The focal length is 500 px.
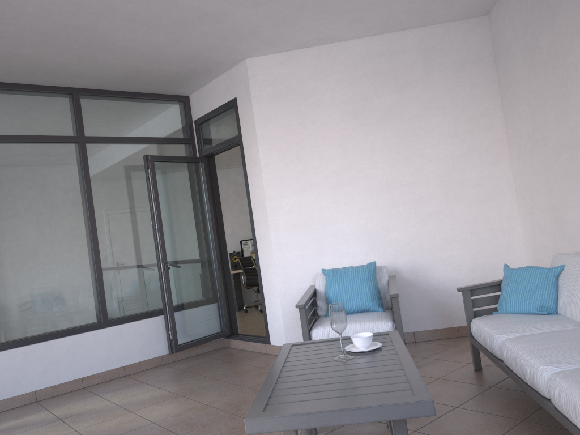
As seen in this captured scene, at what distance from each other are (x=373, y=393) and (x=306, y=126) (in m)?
3.22

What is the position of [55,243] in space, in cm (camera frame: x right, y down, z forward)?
(-221, 25, 475)

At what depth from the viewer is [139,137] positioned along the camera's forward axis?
5359mm

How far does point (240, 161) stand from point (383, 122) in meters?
4.70

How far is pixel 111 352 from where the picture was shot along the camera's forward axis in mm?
4888

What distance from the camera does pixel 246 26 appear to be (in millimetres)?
4153

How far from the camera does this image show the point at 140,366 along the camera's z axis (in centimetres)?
505

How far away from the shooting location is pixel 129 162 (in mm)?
5289

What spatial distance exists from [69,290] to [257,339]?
6.20 ft

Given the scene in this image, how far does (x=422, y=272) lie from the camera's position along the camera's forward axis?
15.3 feet

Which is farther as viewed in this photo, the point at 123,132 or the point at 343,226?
the point at 123,132

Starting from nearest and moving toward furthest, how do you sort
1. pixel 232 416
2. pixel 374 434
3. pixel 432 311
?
pixel 374 434 → pixel 232 416 → pixel 432 311

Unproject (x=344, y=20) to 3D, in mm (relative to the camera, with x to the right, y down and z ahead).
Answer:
(469, -1689, 4309)

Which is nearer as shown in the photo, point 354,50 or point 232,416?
point 232,416

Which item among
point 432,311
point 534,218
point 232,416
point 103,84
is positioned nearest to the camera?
point 232,416

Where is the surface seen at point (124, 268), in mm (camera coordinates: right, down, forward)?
(-1690, 523, 5125)

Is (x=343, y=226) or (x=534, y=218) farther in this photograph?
(x=343, y=226)

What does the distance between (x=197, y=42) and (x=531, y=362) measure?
11.5 ft

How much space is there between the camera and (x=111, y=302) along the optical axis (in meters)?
5.00

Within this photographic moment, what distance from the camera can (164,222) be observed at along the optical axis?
16.9 feet

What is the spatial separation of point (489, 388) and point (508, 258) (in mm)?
1715

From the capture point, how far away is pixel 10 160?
459 cm

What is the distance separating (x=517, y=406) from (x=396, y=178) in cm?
236
